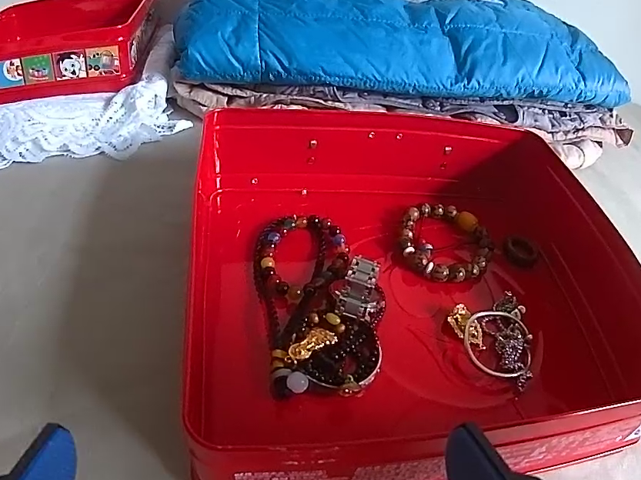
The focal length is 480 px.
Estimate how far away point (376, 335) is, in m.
0.248
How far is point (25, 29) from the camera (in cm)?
53.8
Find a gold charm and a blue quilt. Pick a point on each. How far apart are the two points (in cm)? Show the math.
Gold charm: at (320, 336), depth ≈ 23.9 cm
Blue quilt: at (265, 21), depth ≈ 35.5 cm
Offset in the image plane ≈ 26.0 cm
Depth offset = 35.5 − 23.9 = 11.6 cm
Distance = √(offset in the image plane² + depth offset²) = √(26.0² + 11.6²) = 28.5 cm
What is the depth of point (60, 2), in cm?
51.9
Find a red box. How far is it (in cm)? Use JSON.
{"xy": [611, 354], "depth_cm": 23.2}
